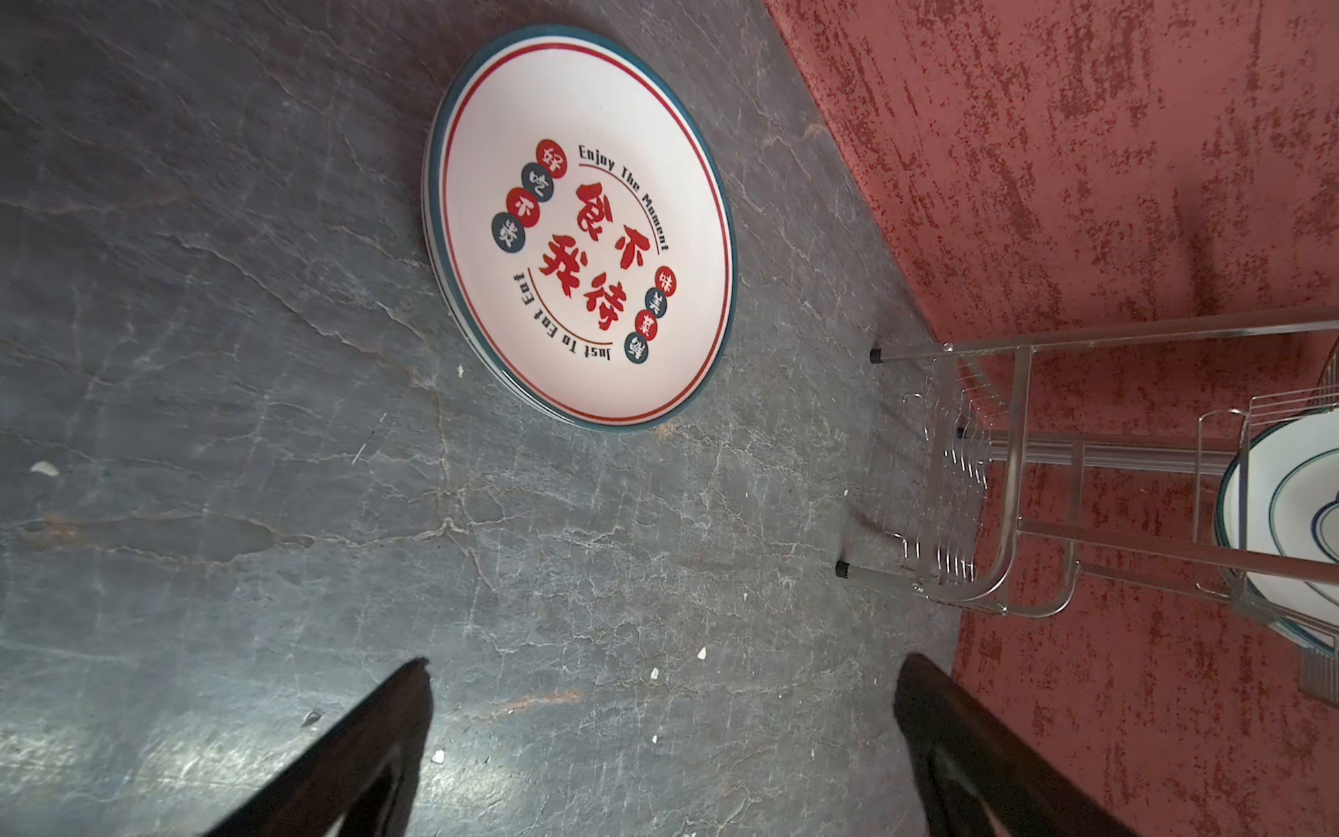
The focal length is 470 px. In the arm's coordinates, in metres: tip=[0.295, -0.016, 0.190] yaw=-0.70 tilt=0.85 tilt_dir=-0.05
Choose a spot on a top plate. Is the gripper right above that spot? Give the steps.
Top plate: pixel (574, 196)
Where the gripper would land: (416, 529)
Offset right in the picture ≈ 0.077 m
Offset up in the picture ≈ 0.168 m
Picture right, in the arm's axes = (cos(yaw), sin(yaw)) = (cos(-0.70), sin(-0.70)) = (0.765, -0.644)
Picture up, in the arm's axes = (-sin(yaw), cos(yaw)) = (0.644, 0.765)
Move = offset right * picture right + offset up * picture up = 0.077 * (0.765, -0.644) + 0.168 * (0.644, 0.765) = (0.167, 0.079) m
Target = tip + move = (0.295, -0.016) + (0.167, 0.079) = (0.462, 0.063) m
Distance to move = sqrt(0.167^2 + 0.079^2) = 0.185 m
Lined up (within 0.02 m)? 0.185 >= 0.02, so no
